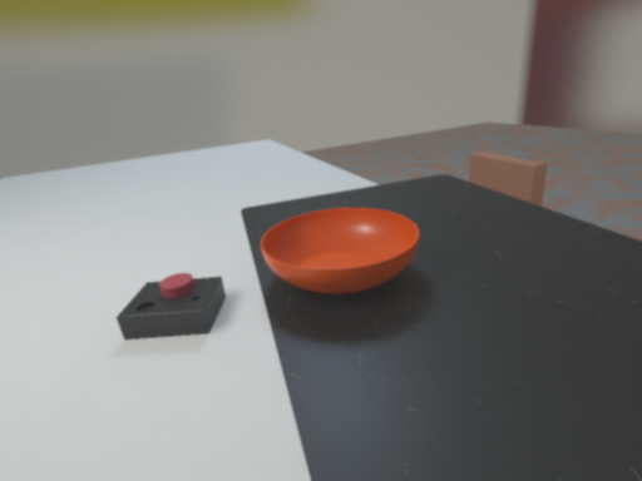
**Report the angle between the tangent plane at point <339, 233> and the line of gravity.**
45 deg

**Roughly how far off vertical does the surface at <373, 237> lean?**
47 deg

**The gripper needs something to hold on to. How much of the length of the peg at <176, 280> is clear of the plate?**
9 mm

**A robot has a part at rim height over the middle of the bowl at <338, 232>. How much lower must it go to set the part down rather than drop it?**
38 mm

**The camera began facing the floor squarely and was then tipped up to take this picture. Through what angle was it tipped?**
67 deg

